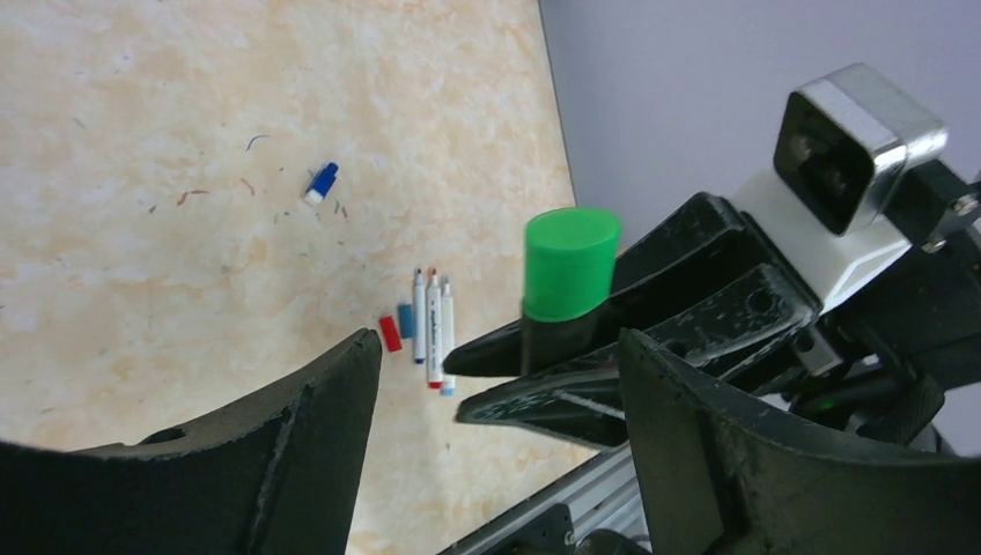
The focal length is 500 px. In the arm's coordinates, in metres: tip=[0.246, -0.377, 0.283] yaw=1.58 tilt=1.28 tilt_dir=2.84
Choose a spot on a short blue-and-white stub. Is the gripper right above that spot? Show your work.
Short blue-and-white stub: at (322, 182)
Going straight down, the gripper lands at: (209, 385)
Offset right in the image ≈ 0.055 m
Offset up in the image ≈ 0.164 m
Image right, in the arm's axes = (cos(yaw), sin(yaw)) = (cos(1.58), sin(1.58)) = (-0.009, 1.000)
Image up, in the arm's axes = (-sin(yaw), cos(yaw)) = (-1.000, -0.009)
Move = offset right * image right + offset up * image up = 0.055 * (-0.009, 1.000) + 0.164 * (-1.000, -0.009) = (-0.164, 0.054) m
Target = tip + move = (0.246, -0.377) + (-0.164, 0.054) = (0.082, -0.323) m
Distance to move = sqrt((-0.164)^2 + 0.054^2) = 0.173 m
Lined up (within 0.02 m)? 0.173 >= 0.02, so no
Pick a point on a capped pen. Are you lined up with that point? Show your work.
Capped pen: at (569, 263)
Going straight down, the gripper lands at: (209, 385)
Offset right in the image ≈ -0.002 m
Offset up in the image ≈ 0.019 m
Image right, in the arm's axes = (cos(yaw), sin(yaw)) = (cos(1.58), sin(1.58)) = (-0.009, 1.000)
Image up, in the arm's axes = (-sin(yaw), cos(yaw)) = (-1.000, -0.009)
Move = offset right * image right + offset up * image up = -0.002 * (-0.009, 1.000) + 0.019 * (-1.000, -0.009) = (-0.019, -0.002) m
Target = tip + move = (0.246, -0.377) + (-0.019, -0.002) = (0.227, -0.379) m
Distance to move = sqrt((-0.019)^2 + (-0.002)^2) = 0.019 m
Lined up (within 0.02 m)? 0.019 < 0.02, so yes
